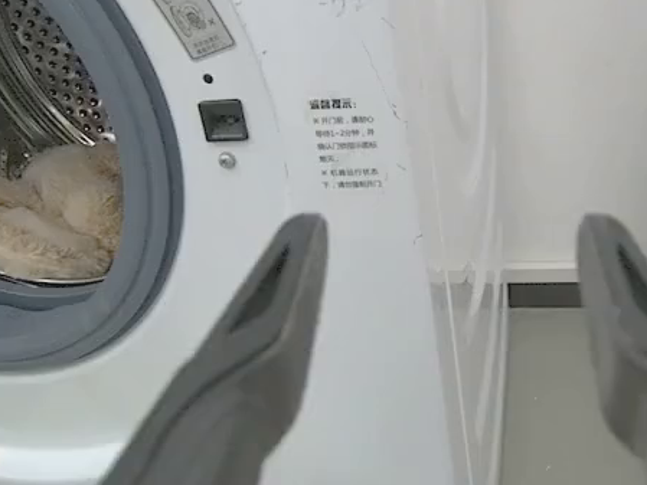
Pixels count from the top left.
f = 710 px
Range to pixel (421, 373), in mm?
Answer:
398 millimetres
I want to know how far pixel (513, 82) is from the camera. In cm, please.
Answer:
81.9 centimetres
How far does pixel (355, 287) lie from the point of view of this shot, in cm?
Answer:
37.9 centimetres
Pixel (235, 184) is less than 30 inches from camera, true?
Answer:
yep
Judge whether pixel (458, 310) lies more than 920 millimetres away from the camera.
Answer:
nope
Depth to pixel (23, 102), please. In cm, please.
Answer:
79.7 centimetres
